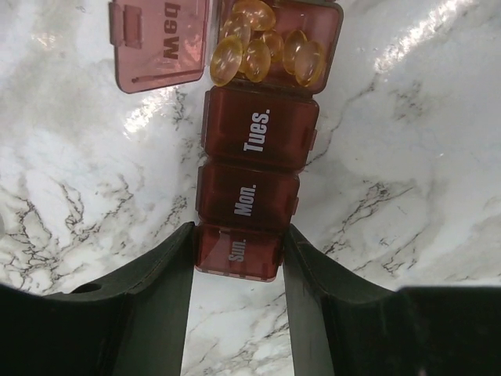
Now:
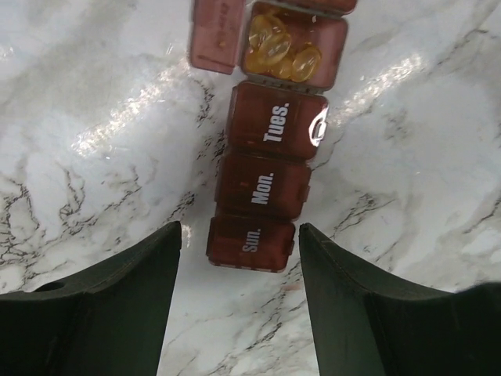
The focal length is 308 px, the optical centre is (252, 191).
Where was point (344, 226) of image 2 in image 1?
[353, 220]
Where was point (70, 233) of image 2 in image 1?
[80, 239]
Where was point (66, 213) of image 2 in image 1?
[72, 223]
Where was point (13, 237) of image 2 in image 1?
[33, 246]
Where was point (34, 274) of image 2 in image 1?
[59, 276]
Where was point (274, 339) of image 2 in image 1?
hidden
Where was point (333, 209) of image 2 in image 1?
[339, 202]
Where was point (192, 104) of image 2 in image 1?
[166, 106]
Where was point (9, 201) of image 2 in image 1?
[20, 215]
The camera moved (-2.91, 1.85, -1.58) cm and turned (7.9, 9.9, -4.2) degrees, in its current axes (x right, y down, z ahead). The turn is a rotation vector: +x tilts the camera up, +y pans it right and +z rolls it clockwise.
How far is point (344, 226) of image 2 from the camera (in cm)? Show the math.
Same point in image 1: (353, 220)
Lens distortion: small
With the camera's turn undone = (353, 220) rotated by (-7.9, -9.9, 4.2) degrees = (294, 267)
Disparity in x = 294 − 344 = -50 px
Pixels from centre = 294 − 252 = 42 px
Depth = (focal length × move right − pixels from centre × move ahead) / disparity = (308 × (-2.91) − 42 × (-1.58)) / (-50) = (-896.28 − (-66.36)) / (-50) = -829.92 / (-50) = 16.6 cm
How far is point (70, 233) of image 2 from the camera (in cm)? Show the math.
Same point in image 1: (80, 239)
Lens distortion: small
With the camera's turn undone = (80, 239) rotated by (-7.9, -9.9, 4.2) degrees = (-11, 276)
Disparity in x = -11 − 70 = -81 px
Pixels from centre = -11 − 252 = -263 px
Depth = (focal length × move right − pixels from centre × move ahead) / disparity = (308 × (-2.91) − (-263) × (-1.58)) / (-81) = (-896.28 − 415.54) / (-81) = -1311.82 / (-81) = 16.2 cm
